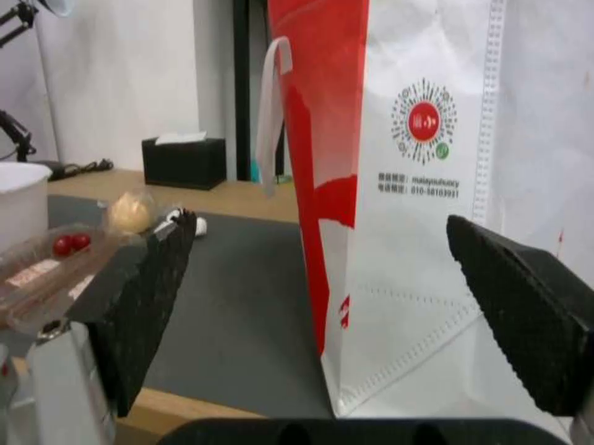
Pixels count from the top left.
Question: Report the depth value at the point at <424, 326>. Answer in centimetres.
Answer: About 24.0 cm

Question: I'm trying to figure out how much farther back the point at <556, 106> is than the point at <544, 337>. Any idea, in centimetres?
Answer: About 12.5 cm

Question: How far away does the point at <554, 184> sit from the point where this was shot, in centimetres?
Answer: About 20.8 cm

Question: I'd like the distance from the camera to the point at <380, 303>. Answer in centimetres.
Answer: About 24.3 cm

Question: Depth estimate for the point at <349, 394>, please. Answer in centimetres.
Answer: About 26.0 cm

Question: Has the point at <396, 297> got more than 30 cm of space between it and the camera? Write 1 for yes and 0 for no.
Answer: 0

